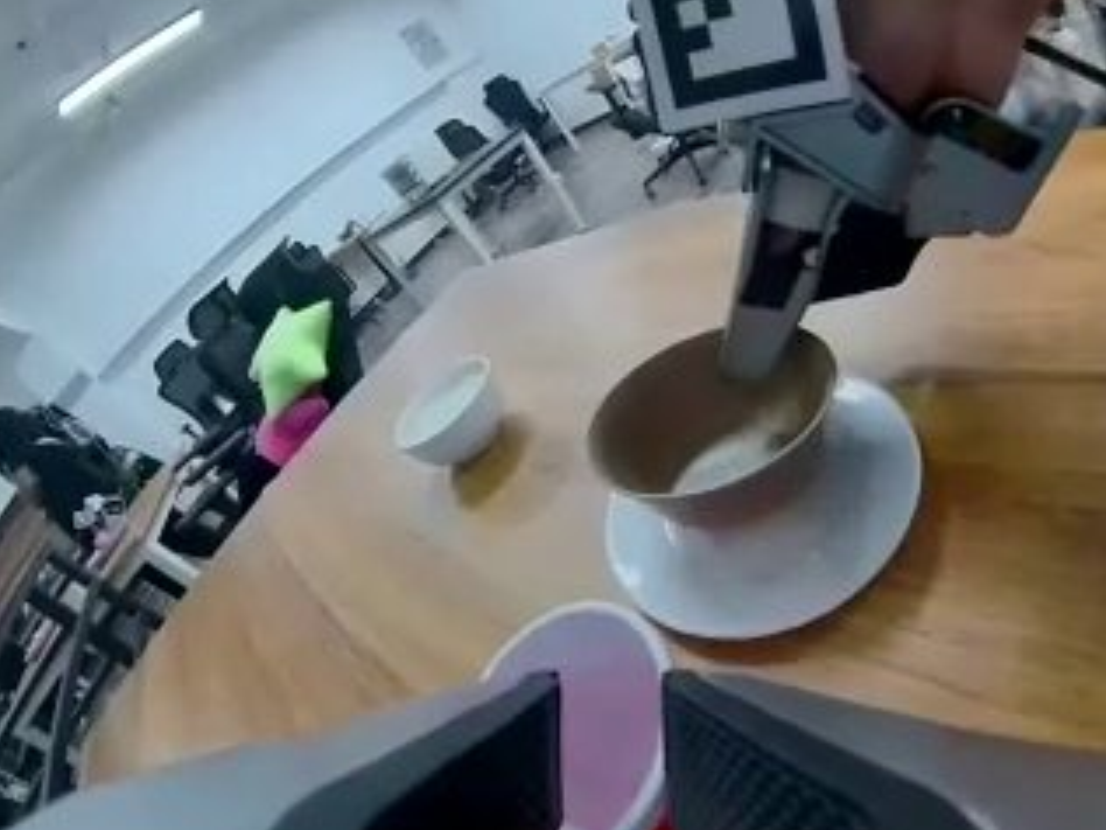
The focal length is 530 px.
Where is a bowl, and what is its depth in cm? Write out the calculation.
Position in the image: (463, 425)
Edges: (409, 455), (494, 388)
Apparent size = sqrt((494 - 409)^2 + (455 - 388)^2) = 108 px
Actual size: about 8.4 cm
Distance = focal length * actual size / apparent size = 530 * 8.4 / 108 = 41.2 cm
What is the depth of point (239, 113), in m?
4.00
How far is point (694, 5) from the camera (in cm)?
14.4
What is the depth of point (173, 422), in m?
4.05
